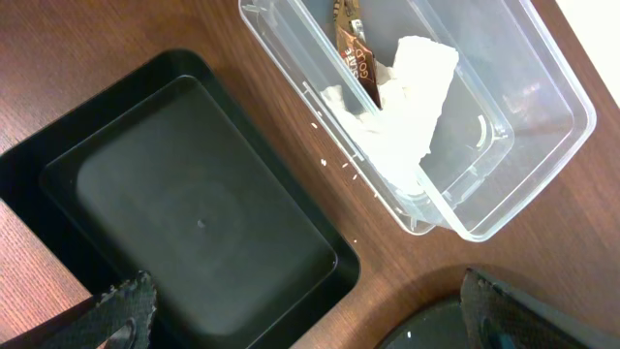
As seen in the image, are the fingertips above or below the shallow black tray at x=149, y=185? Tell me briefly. The fingertips appear below the shallow black tray at x=149, y=185 in the image.
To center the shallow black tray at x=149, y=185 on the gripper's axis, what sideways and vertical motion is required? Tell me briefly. The gripper should go 153 mm left and 67 mm down.
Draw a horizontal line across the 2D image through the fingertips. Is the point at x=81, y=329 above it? No.
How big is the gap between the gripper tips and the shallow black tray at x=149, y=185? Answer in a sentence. The distance separating the shallow black tray at x=149, y=185 from the fingertips is 254 mm.
